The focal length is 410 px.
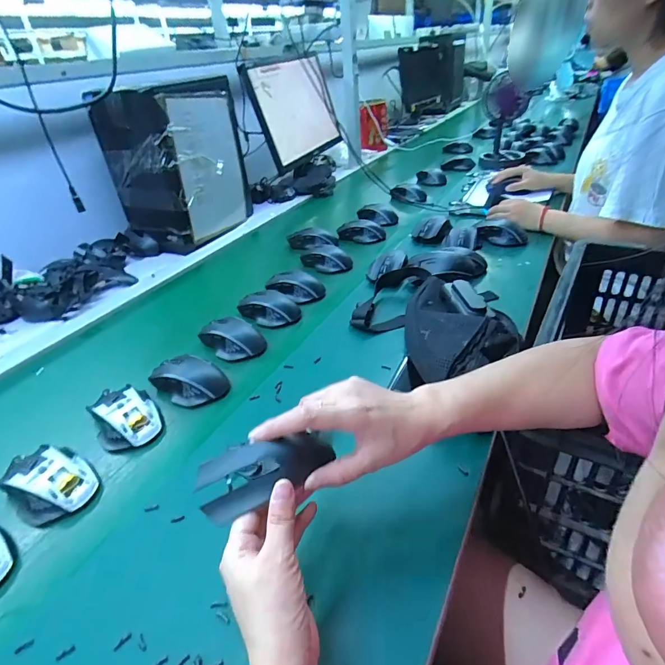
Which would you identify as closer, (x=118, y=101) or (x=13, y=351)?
(x=13, y=351)

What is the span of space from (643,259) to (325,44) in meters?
1.173

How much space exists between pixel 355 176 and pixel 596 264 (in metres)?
0.889

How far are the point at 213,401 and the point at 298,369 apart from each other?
0.396 feet

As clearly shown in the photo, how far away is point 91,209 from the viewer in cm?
100.2

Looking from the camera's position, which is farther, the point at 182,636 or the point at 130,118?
the point at 130,118

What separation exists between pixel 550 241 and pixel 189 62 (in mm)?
1065

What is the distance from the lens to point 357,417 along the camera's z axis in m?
0.320

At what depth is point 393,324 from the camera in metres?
0.648

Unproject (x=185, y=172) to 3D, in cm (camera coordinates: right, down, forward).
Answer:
(-33.2, -36.1, 93.6)

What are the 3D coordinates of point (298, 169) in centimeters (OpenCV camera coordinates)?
(-10.3, -48.6, 122.9)

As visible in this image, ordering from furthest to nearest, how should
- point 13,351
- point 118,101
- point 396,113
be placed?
point 396,113 > point 118,101 > point 13,351

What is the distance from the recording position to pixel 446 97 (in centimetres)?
214.6

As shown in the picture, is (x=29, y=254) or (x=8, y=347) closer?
(x=8, y=347)

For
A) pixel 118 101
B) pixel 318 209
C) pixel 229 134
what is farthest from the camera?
pixel 318 209

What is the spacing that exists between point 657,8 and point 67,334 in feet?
3.647

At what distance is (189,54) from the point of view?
1160 millimetres

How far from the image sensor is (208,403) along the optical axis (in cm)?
54.7

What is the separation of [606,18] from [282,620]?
1027 millimetres

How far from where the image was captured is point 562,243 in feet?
2.812

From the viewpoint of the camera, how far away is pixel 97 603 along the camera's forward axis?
0.351m

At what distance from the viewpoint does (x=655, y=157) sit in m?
0.685

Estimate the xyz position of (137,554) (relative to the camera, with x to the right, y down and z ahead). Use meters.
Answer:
(-0.179, 0.205, 0.380)
